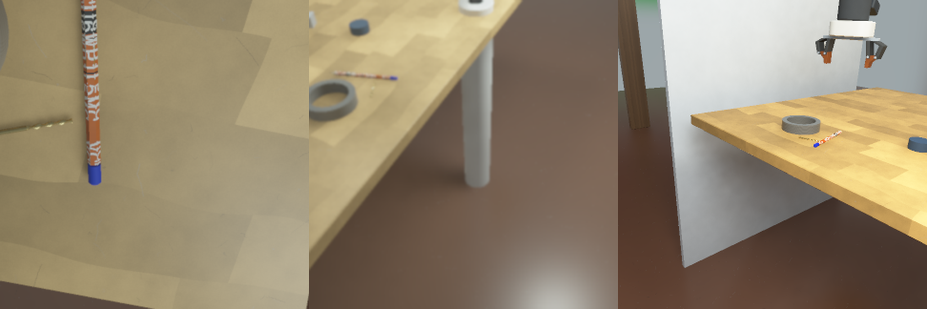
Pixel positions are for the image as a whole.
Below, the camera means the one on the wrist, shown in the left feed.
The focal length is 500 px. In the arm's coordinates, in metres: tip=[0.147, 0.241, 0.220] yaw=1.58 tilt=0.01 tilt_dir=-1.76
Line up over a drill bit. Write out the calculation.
Drill bit: at (28, 127)
Where the gripper would land: (131, 82)
Error right in the picture ≈ -0.063 m
Error up in the picture ≈ -0.028 m
Picture right, in the arm's axes = (cos(yaw), sin(yaw)) = (cos(1.58), sin(1.58)) = (-0.009, 1.000)
Picture up, in the arm's axes = (-sin(yaw), cos(yaw)) = (-1.000, -0.009)
Move = error right · picture right + error up · picture up = -0.063 · (-0.009, 1.000) + (-0.028) · (-1.000, -0.009) = (0.029, -0.063) m
New position = tip + move = (0.147, 0.241) + (0.029, -0.063) = (0.176, 0.178) m
Distance to move = √(0.029² + (-0.063)²) = 0.069 m
Already lined up (within 0.02 m)? 0.069 ≥ 0.02, so no
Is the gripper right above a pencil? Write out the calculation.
Pencil: at (90, 65)
Where the gripper would land: (131, 82)
Error right in the picture ≈ -0.024 m
Error up in the picture ≈ 0.012 m
Picture right, in the arm's axes = (cos(yaw), sin(yaw)) = (cos(1.58), sin(1.58)) = (-0.009, 1.000)
Picture up, in the arm's axes = (-sin(yaw), cos(yaw)) = (-1.000, -0.009)
Move = error right · picture right + error up · picture up = -0.024 · (-0.009, 1.000) + 0.012 · (-1.000, -0.009) = (-0.012, -0.024) m
New position = tip + move = (0.147, 0.241) + (-0.012, -0.024) = (0.135, 0.217) m
Distance to move = √((-0.012)² + (-0.024)²) = 0.027 m
Lined up (within 0.02 m)? 0.027 ≥ 0.02, so no
